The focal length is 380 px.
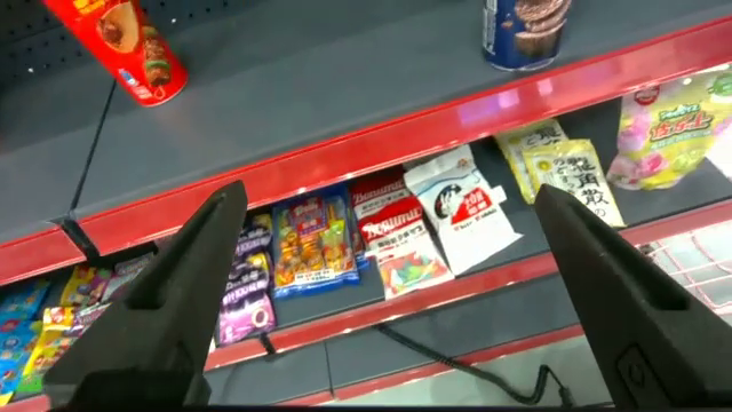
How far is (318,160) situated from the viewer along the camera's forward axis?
331 millimetres

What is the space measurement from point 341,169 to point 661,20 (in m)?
0.295

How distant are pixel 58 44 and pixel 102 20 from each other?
23.9 cm

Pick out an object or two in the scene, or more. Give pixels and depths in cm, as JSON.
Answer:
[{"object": "snack bags", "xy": [445, 218], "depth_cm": 68.0}]

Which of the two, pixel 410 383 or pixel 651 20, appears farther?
pixel 410 383

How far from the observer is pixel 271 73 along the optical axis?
1.320ft

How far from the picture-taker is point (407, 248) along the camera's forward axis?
675 mm

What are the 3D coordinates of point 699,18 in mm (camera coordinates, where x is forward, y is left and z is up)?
(303, -270, 157)

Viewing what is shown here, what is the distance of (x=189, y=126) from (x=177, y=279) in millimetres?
343

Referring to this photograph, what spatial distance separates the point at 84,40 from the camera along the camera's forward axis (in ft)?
1.185

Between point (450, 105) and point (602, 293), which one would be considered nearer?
point (602, 293)

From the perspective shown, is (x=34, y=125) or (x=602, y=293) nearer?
(x=602, y=293)

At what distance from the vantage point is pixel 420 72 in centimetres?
34.4

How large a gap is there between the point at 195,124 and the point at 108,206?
0.368 feet

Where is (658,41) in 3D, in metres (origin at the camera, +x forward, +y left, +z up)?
(0.304, -0.239, 0.140)

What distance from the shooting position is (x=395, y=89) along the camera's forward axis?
0.338 meters

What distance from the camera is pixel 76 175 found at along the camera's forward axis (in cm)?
38.1

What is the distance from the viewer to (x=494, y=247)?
664 millimetres
